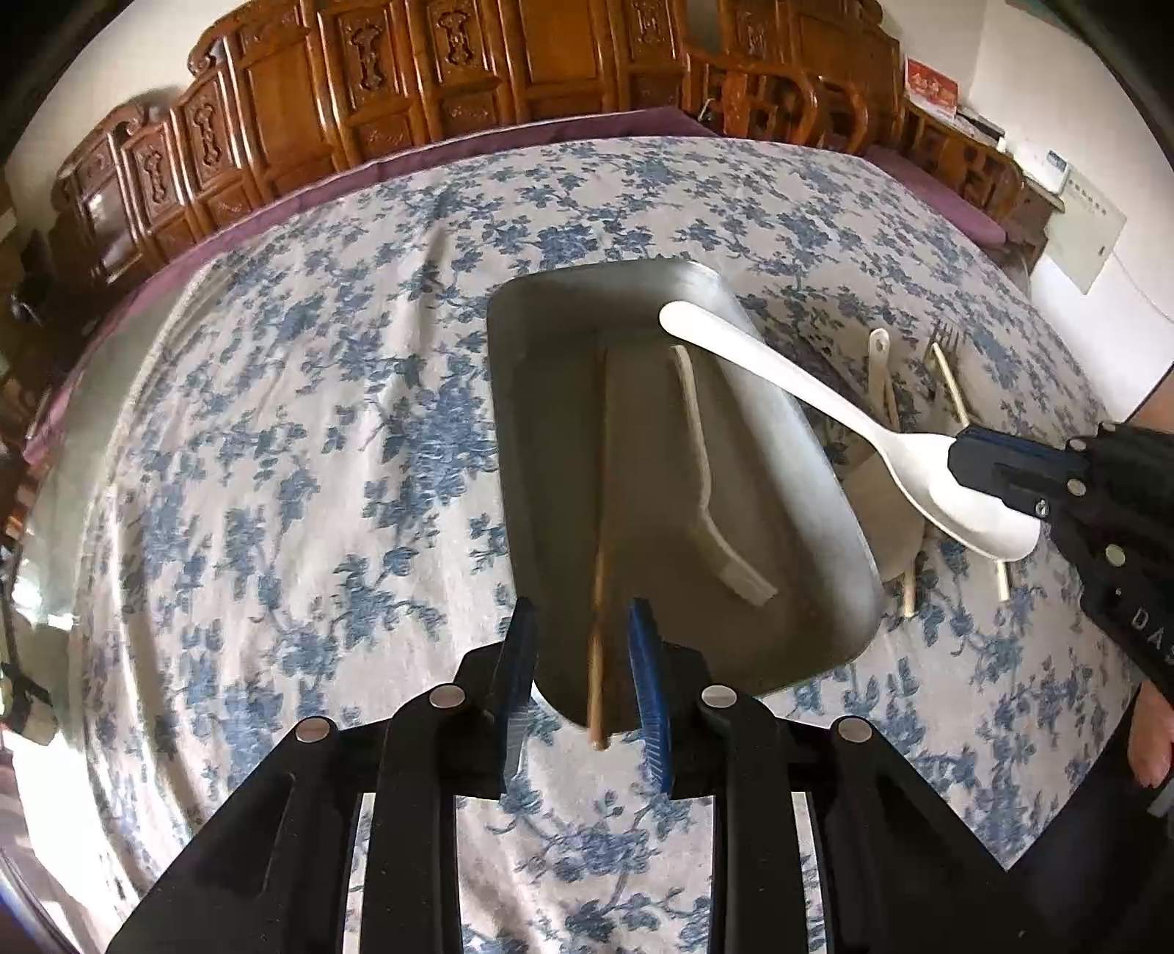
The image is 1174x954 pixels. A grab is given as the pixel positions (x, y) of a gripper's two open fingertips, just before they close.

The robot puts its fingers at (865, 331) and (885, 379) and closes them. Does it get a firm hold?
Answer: No

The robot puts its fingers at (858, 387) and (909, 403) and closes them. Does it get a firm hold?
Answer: No

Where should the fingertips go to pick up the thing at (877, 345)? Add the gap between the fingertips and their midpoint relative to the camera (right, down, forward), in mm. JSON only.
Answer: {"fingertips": [[845, 343], [902, 365]], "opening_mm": 47, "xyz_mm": [196, -99, 250]}

